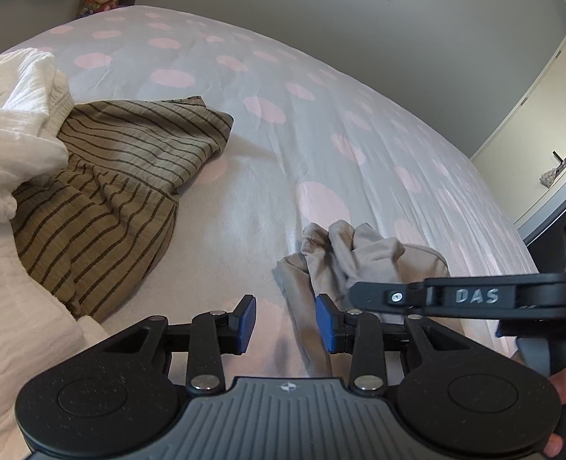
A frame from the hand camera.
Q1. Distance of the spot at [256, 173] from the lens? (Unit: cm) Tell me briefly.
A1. The camera is separated from the spot at [256, 173] by 28.8 cm.

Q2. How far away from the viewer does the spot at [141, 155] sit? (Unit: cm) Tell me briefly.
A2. The range from the camera to the spot at [141, 155] is 21.2 cm.

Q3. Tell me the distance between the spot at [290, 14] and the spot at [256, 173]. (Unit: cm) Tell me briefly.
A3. The real-world distance between the spot at [290, 14] and the spot at [256, 173] is approximately 162.3 cm.

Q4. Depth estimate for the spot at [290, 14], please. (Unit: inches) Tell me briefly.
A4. The camera sees the spot at [290, 14] at a depth of 51.8 in.

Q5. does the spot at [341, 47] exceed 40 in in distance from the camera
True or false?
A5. true

